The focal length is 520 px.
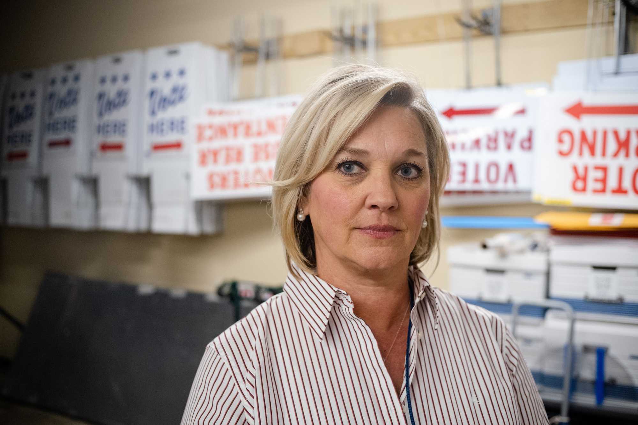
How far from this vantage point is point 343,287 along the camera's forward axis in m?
1.06

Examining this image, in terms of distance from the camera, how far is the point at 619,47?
2.06 m

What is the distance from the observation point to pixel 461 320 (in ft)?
3.72

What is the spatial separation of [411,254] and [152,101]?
250cm

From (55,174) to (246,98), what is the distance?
1526 millimetres

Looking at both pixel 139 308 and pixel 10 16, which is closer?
pixel 139 308

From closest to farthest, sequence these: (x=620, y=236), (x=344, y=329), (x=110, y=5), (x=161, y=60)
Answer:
(x=344, y=329) → (x=620, y=236) → (x=161, y=60) → (x=110, y=5)

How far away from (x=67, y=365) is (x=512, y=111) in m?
3.03

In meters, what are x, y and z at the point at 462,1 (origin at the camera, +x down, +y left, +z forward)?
(-1.09, -0.75, 2.68)

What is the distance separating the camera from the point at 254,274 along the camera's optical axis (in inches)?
131

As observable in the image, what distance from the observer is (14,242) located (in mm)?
4465

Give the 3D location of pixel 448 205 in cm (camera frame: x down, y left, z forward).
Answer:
(-4, -68, 272)

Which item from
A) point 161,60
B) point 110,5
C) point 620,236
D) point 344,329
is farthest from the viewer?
point 110,5

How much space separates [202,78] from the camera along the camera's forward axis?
124 inches

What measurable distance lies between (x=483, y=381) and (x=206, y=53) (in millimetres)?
2685

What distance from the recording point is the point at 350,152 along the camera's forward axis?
3.30 feet

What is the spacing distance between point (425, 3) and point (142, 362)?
260 cm

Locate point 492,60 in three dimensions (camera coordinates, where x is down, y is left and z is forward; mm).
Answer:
(-776, -884, 2641)

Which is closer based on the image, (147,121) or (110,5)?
(147,121)

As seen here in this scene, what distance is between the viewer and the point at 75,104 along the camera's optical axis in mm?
3611

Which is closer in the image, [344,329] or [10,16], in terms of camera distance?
[344,329]

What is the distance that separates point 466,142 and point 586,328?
0.99 metres

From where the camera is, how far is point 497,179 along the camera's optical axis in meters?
2.47
